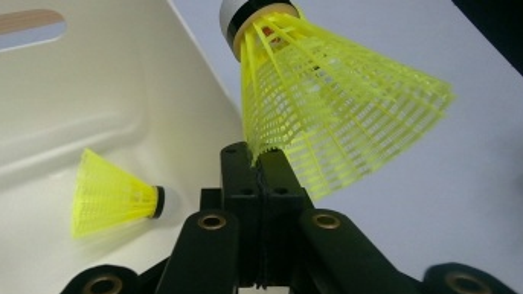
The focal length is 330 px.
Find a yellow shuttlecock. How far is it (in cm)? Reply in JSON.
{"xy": [115, 200], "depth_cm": 23.7}
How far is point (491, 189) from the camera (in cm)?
38.0
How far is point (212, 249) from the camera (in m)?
0.070
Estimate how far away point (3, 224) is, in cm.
24.9
